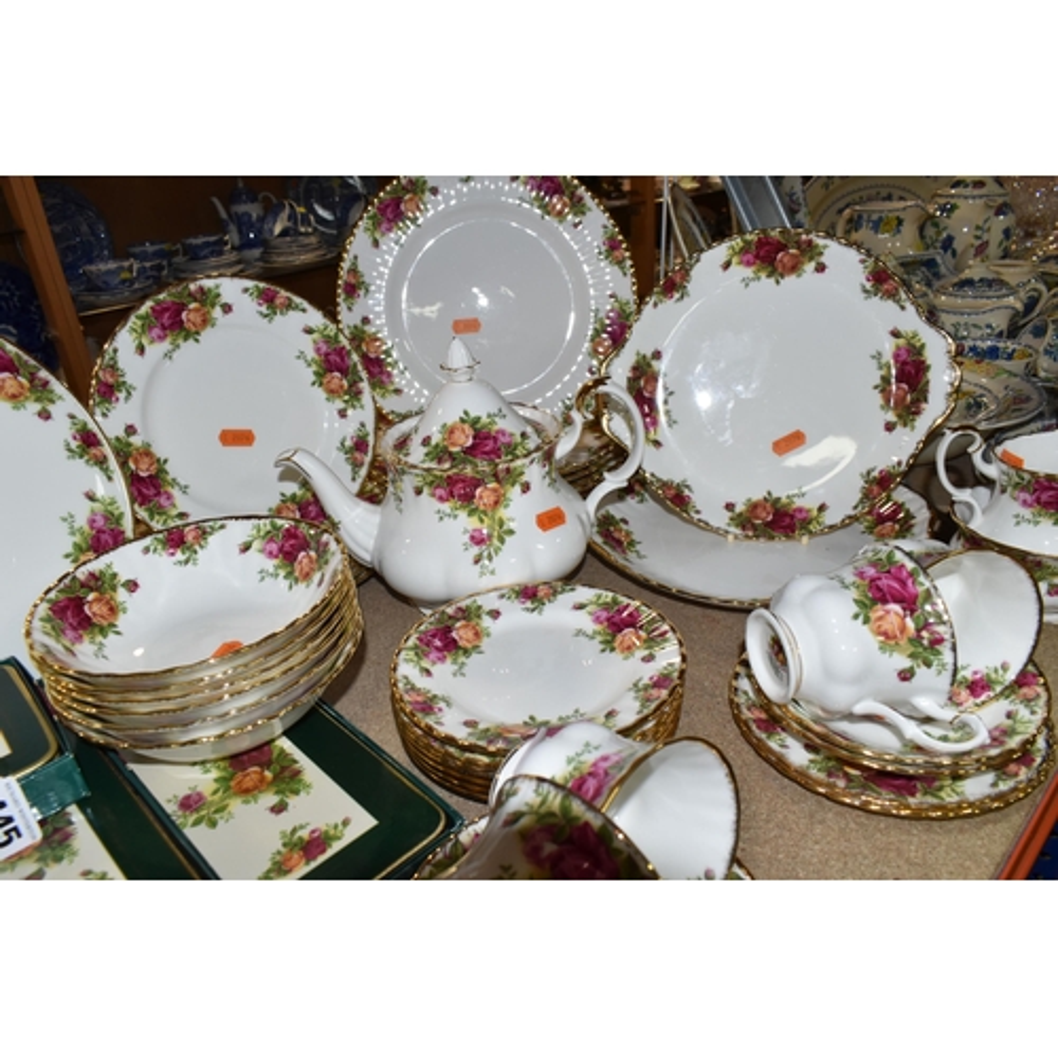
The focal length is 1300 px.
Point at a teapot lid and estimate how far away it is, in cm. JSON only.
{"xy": [466, 417], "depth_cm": 88.0}
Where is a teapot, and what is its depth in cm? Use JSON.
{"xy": [470, 491], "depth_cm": 87.4}
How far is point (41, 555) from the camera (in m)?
0.902
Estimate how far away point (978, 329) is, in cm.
112.7
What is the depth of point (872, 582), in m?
0.770
